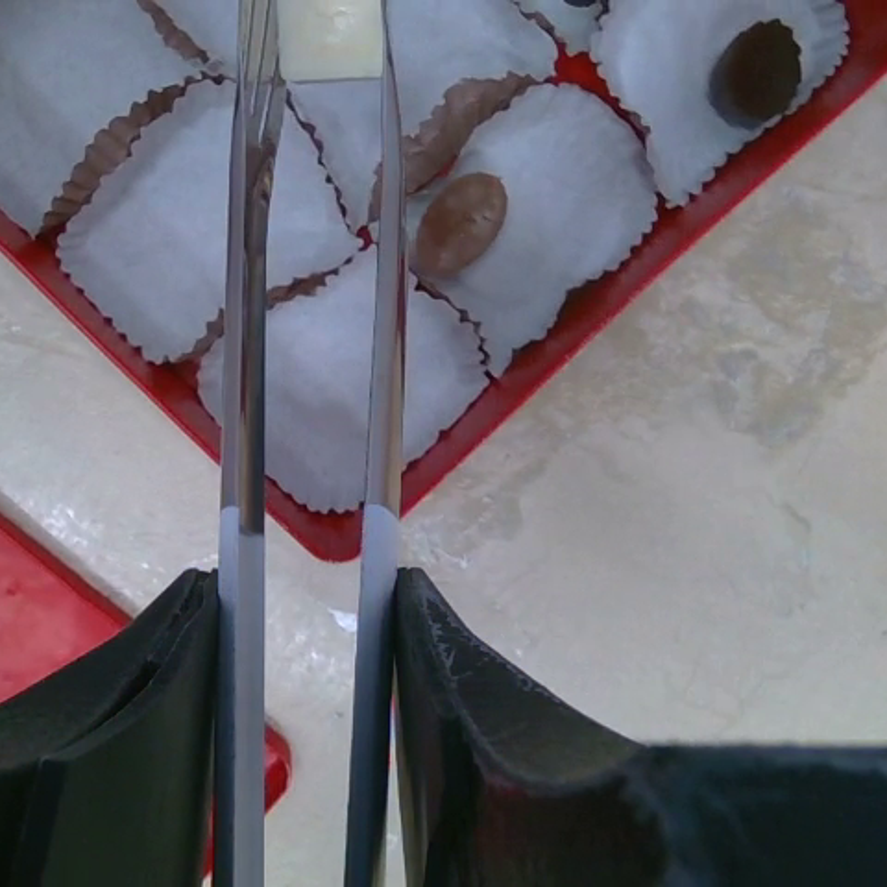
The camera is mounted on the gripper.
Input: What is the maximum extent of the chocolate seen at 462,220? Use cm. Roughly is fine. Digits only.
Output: 4
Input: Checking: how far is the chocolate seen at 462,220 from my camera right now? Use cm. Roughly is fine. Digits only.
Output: 26
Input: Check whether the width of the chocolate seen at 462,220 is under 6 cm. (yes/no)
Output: yes
